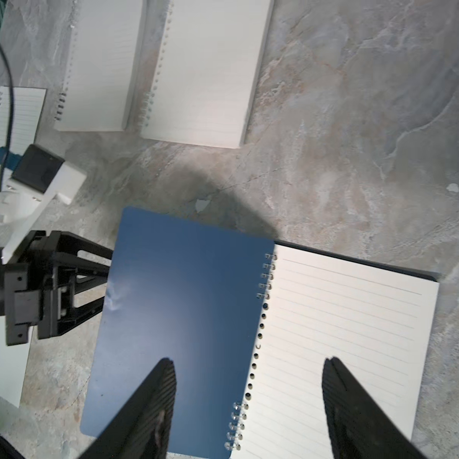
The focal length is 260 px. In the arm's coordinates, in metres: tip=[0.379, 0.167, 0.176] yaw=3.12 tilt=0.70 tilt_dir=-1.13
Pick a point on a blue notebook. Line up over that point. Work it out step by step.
Blue notebook: at (227, 301)
Spot straight below the gripper: (303, 309)
Offset right in the picture ≈ -0.070 m
Offset up in the picture ≈ 0.005 m
Picture right, in the arm's axes = (cos(yaw), sin(yaw)) = (cos(3.12), sin(3.12)) = (-1.000, 0.022)
Picture up, in the arm's axes = (-sin(yaw), cos(yaw)) = (-0.022, -1.000)
Move = offset right × picture right + offset up × picture up = -0.070 × (-1.000, 0.022) + 0.005 × (-0.022, -1.000) = (0.070, -0.007) m
Goal = tip + move = (0.379, 0.167) + (0.070, -0.007) = (0.449, 0.160) m
Distance to move = √(0.070² + (-0.007)²) = 0.070 m
Lined up to begin with (within 0.02 m)? 0.070 ≥ 0.02, so no
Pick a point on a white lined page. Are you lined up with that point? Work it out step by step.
White lined page: at (350, 311)
Spot straight below the gripper: (303, 309)
Offset right in the picture ≈ 0.042 m
Offset up in the picture ≈ 0.001 m
Picture right, in the arm's axes = (cos(yaw), sin(yaw)) = (cos(3.12), sin(3.12)) = (-1.000, 0.022)
Picture up, in the arm's axes = (-sin(yaw), cos(yaw)) = (-0.022, -1.000)
Move = offset right × picture right + offset up × picture up = 0.042 × (-1.000, 0.022) + 0.001 × (-0.022, -1.000) = (-0.042, 0.000) m
Goal = tip + move = (0.379, 0.167) + (-0.042, 0.000) = (0.337, 0.167) m
Distance to move = √((-0.042)² + 0.000²) = 0.042 m
Lined up (within 0.02 m)? 0.042 ≥ 0.02, so no
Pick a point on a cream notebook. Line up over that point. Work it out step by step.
Cream notebook: at (197, 107)
Spot straight below the gripper: (303, 309)
Offset right in the picture ≈ -0.121 m
Offset up in the picture ≈ 0.217 m
Picture right, in the arm's axes = (cos(yaw), sin(yaw)) = (cos(3.12), sin(3.12)) = (-1.000, 0.022)
Picture up, in the arm's axes = (-sin(yaw), cos(yaw)) = (-0.022, -1.000)
Move = offset right × picture right + offset up × picture up = -0.121 × (-1.000, 0.022) + 0.217 × (-0.022, -1.000) = (0.116, -0.220) m
Goal = tip + move = (0.379, 0.167) + (0.116, -0.220) = (0.495, -0.053) m
Distance to move = √(0.116² + (-0.220)²) = 0.249 m
Lined up to begin with (within 0.02 m)? 0.249 ≥ 0.02, so no
